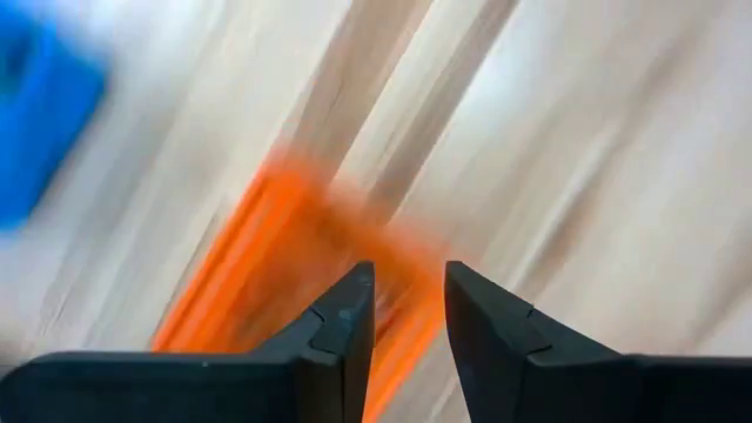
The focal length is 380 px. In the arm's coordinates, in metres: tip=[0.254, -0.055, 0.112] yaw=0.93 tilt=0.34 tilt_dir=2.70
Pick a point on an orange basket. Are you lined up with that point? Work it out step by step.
Orange basket: pixel (299, 234)
Where the gripper would land: (410, 242)
Offset right in the image ≈ -0.069 m
Offset up in the image ≈ 0.004 m
Image right, in the arm's axes = (cos(yaw), sin(yaw)) = (cos(0.93), sin(0.93)) = (0.598, 0.802)
Image up, in the arm's axes = (-sin(yaw), cos(yaw)) = (-0.802, 0.598)
Move = offset right * image right + offset up * image up = -0.069 * (0.598, 0.802) + 0.004 * (-0.802, 0.598) = (-0.044, -0.053) m
Goal = tip + move = (0.254, -0.055) + (-0.044, -0.053) = (0.210, -0.108) m
Length of the move = sqrt((-0.044)^2 + (-0.053)^2) = 0.069 m
Lined up (within 0.02 m)? 0.069 >= 0.02, so no
